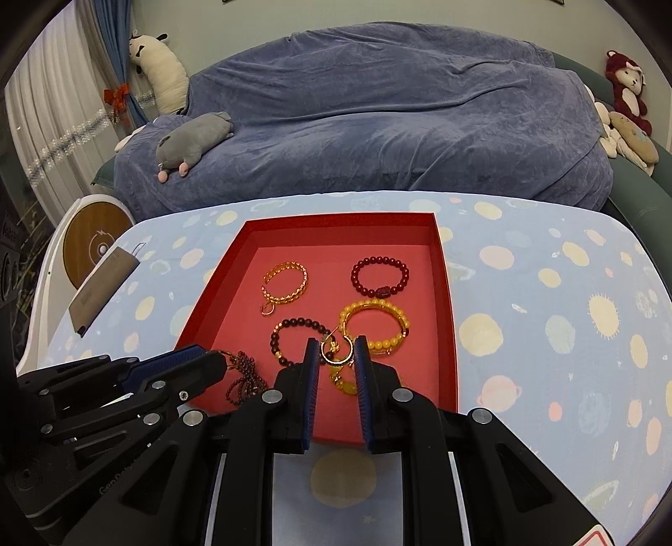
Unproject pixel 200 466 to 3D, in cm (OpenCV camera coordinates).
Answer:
(-3.8, 5.1, 5.2)

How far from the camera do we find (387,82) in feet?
2.873

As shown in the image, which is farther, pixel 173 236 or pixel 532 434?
pixel 173 236

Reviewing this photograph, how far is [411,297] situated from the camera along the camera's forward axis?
10.45 inches

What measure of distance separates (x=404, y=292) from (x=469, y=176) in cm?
66.5

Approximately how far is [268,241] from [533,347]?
0.350 meters

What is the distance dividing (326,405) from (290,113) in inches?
49.40

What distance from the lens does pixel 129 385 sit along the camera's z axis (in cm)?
9.6

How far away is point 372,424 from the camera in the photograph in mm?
68

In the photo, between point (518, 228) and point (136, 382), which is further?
point (518, 228)

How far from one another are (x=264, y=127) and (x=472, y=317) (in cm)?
126.6

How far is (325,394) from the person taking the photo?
0.213m

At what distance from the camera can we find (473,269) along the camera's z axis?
27.7 centimetres

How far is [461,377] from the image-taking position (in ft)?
0.663

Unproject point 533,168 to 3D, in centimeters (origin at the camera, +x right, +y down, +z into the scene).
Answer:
(66.0, -38.6, 62.9)

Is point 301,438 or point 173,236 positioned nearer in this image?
point 301,438

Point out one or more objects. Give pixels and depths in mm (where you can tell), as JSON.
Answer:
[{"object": "red tray", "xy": [445, 319], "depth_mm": 205}, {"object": "grey pouch", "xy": [103, 286]}, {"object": "yellow bead bracelet", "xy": [374, 324]}, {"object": "gold hoop earring", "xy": [336, 351]}]

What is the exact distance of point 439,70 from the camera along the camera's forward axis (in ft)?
2.625
